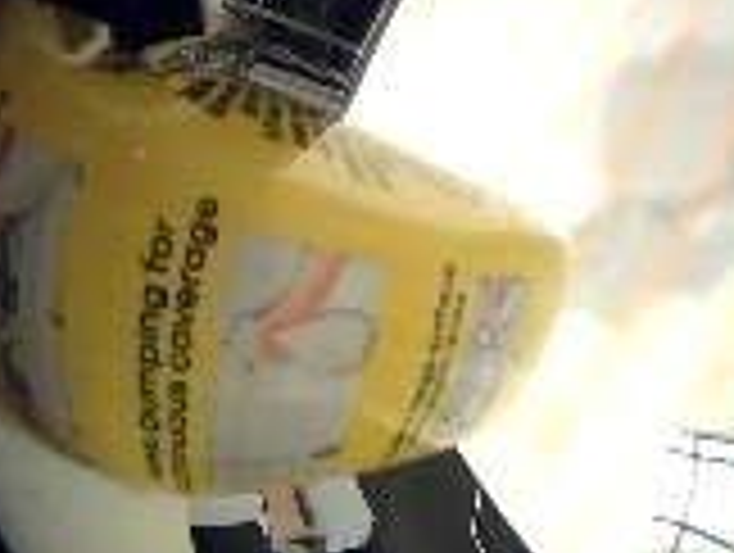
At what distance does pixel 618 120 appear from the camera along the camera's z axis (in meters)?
0.192

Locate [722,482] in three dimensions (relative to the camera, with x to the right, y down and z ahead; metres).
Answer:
(0.177, 0.131, 0.103)

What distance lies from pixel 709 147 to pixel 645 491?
237mm

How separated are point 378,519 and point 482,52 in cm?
247.7

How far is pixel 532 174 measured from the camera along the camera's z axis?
27.6 centimetres

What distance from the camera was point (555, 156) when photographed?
0.252 m

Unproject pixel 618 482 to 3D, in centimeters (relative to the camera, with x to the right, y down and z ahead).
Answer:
(14.9, 15.0, 16.9)

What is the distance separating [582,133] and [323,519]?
2606 mm

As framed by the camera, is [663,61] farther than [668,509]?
Yes

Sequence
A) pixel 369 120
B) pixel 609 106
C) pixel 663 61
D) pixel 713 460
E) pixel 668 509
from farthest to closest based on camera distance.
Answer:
pixel 369 120, pixel 609 106, pixel 663 61, pixel 668 509, pixel 713 460

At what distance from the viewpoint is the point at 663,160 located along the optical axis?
0.155 meters

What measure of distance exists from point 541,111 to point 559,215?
4.53 inches

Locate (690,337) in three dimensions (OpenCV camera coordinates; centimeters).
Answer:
(17.7, 4.2, 13.3)

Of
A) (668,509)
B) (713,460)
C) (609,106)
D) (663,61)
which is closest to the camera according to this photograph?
(713,460)

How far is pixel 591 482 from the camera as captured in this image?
190mm

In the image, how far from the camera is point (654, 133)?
0.162 m

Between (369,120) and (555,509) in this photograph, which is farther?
(369,120)

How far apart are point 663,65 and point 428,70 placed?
1.493ft

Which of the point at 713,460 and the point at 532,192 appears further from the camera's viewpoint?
the point at 532,192

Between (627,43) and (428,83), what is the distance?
384 millimetres

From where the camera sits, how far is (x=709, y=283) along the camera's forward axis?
0.407 ft

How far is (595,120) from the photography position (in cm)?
21.3

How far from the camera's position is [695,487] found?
0.386ft
